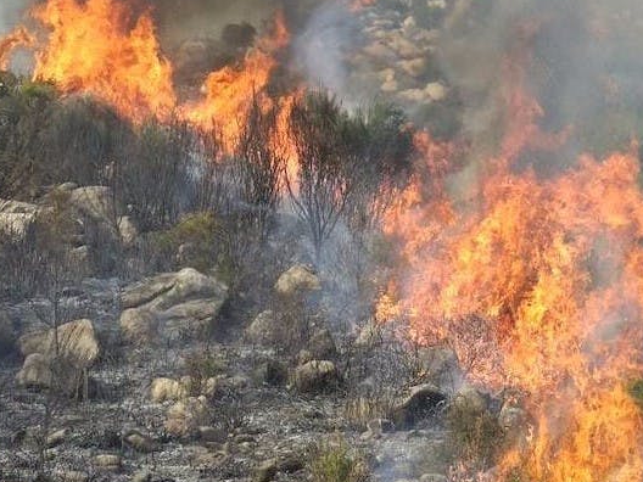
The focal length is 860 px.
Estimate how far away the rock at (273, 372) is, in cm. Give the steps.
Opposite edges: (253, 372), (288, 372)
True size: about 33.0 cm
Size in pixels = 288 - 253 = 35 px
Distance from the camera = focal length * true size / size in pixels = 860 * 33.0 / 35 = 810.9 cm
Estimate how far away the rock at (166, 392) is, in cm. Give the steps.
Opposite edges: (149, 391), (187, 391)
True size: about 32.9 cm
Size in pixels = 187 - 149 = 38 px
Distance from the camera = focal length * true size / size in pixels = 860 * 32.9 / 38 = 744.6 cm
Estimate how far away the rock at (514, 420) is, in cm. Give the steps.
Opposite edges: (498, 418), (527, 418)
True size: about 23.8 cm
Size in pixels = 527 - 498 = 29 px
Distance from the camera = focal length * true size / size in pixels = 860 * 23.8 / 29 = 705.8 cm
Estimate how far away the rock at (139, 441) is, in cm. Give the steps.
Opposite edges: (123, 435), (156, 448)
True size: about 26.5 cm
Size in pixels = sqrt((156 - 123)^2 + (448 - 435)^2) = 35 px
Distance from the camera = focal length * true size / size in pixels = 860 * 26.5 / 35 = 651.1 cm
